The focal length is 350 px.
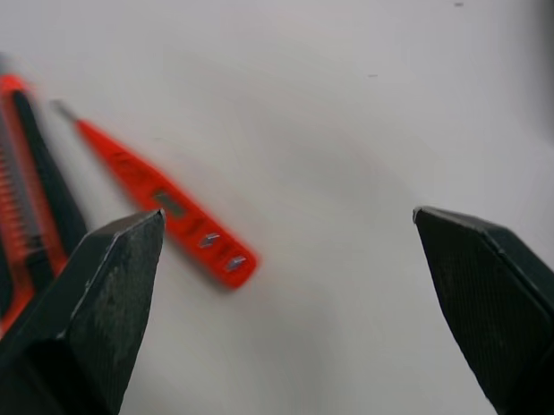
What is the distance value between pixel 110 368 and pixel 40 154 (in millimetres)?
148

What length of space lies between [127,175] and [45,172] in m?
0.041

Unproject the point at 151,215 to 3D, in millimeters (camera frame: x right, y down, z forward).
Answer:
(-31, 2, 88)

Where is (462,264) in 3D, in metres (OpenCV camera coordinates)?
(0.041, 0.013, 0.077)

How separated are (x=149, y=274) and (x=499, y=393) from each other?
7.9 centimetres

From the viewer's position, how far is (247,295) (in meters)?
0.150

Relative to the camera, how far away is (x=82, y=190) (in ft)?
0.539

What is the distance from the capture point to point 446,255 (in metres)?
0.084

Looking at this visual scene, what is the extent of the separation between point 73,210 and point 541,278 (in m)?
0.173

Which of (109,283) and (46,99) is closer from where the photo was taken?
(109,283)

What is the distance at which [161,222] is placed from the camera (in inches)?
3.84

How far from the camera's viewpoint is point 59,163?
0.169 meters

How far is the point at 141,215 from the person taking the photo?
0.087 metres

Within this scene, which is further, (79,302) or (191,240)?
(191,240)

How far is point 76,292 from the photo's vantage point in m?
0.057

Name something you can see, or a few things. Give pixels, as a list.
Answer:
- orange-and-black utility knife [27,199]
- slim orange tester screwdriver [161,205]

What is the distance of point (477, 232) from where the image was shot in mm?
71
